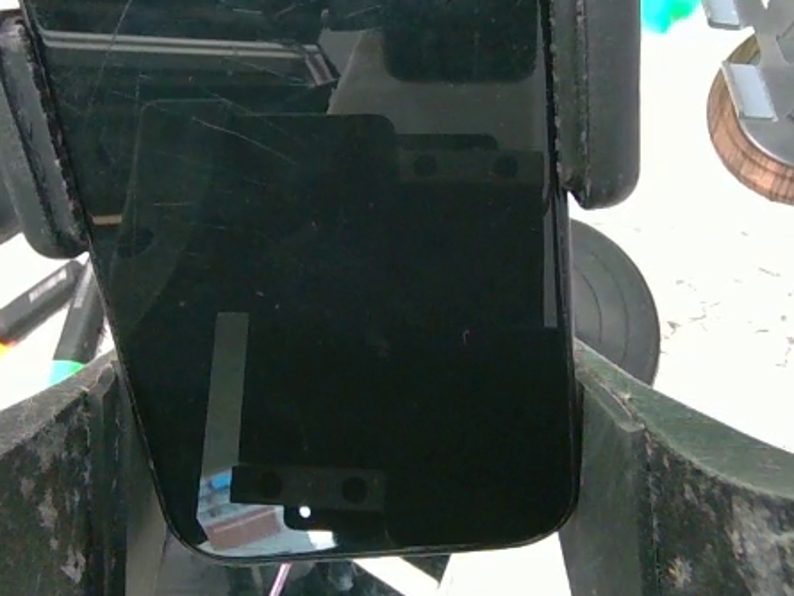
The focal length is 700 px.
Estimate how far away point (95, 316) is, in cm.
43.5
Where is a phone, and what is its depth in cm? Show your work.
Location: (323, 211)
Edge pixels: (76, 196), (555, 166)
Size in pixels = sqrt((555 - 76)**2 + (196 - 166)**2) = 480 px
True size ~ 6.6 cm
Depth = focal length * true size / size in pixels = 700 * 6.6 / 480 = 9.6 cm
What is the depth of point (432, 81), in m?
0.091
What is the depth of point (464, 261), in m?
0.099
